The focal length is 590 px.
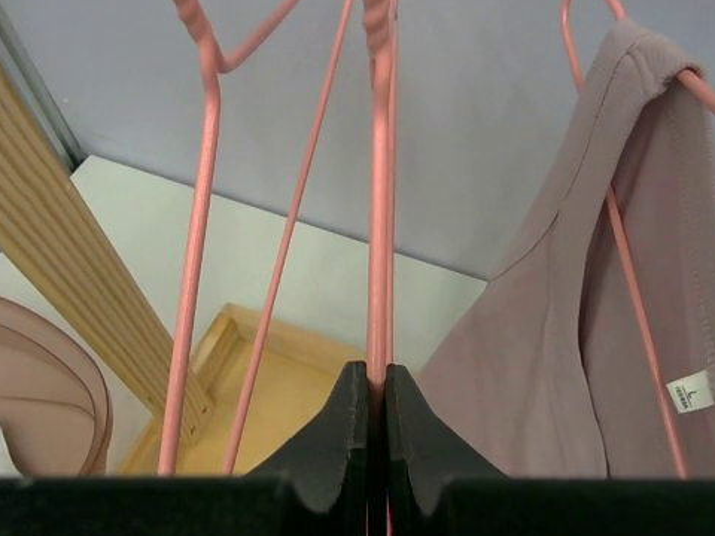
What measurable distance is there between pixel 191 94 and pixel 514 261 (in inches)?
17.52

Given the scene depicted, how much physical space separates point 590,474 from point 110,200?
66.6 cm

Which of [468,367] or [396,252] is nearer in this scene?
[468,367]

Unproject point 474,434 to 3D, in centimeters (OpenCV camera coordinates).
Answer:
(8.4, 11.9, 40.8)

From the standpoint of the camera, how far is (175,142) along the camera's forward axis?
715mm

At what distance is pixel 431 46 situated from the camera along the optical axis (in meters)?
0.475

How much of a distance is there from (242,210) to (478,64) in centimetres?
37.9

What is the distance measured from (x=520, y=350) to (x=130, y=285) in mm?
252

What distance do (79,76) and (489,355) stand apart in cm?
58.1

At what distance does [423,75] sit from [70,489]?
0.501 metres

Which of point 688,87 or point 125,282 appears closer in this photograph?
point 688,87

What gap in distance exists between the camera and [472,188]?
0.578 m

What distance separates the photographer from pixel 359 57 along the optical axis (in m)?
0.509

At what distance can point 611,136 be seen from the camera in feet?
0.749

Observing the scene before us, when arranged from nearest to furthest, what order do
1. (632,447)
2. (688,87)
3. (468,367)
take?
(688,87) < (632,447) < (468,367)

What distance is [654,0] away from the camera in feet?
1.245

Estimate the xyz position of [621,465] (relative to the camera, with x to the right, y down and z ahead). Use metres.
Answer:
(0.125, 0.093, 0.264)

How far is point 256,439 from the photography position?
0.569 metres

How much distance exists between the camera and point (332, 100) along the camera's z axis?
0.561 metres

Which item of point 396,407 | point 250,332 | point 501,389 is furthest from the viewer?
point 250,332

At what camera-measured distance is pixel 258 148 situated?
0.660 meters

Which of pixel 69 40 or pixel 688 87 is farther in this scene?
pixel 69 40

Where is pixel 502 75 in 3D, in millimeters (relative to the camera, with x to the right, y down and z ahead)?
(116, -153, 467)
